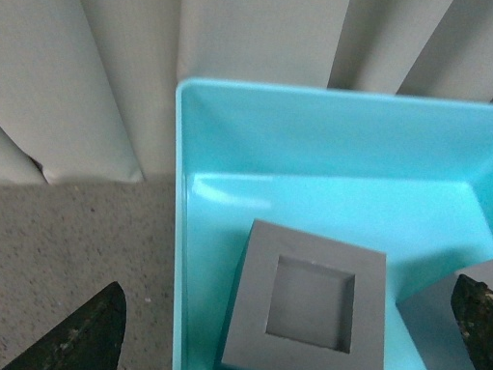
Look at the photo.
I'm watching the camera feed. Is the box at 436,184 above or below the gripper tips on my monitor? Above.
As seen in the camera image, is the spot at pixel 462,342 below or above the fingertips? Below.
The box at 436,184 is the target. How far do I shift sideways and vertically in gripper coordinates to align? Right: 188mm, down: 99mm.
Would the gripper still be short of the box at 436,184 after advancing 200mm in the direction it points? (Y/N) Y.
